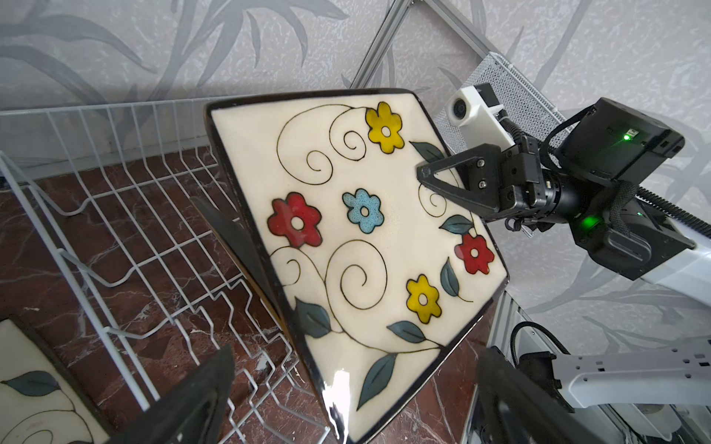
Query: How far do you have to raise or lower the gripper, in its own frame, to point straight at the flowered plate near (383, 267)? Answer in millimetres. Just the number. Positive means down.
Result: 23
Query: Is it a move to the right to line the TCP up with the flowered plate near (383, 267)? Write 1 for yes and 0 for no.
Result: 1
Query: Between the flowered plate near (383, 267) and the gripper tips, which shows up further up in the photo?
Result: the flowered plate near (383, 267)
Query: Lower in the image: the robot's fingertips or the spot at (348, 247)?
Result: the robot's fingertips
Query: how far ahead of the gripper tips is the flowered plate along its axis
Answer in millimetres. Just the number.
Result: 89
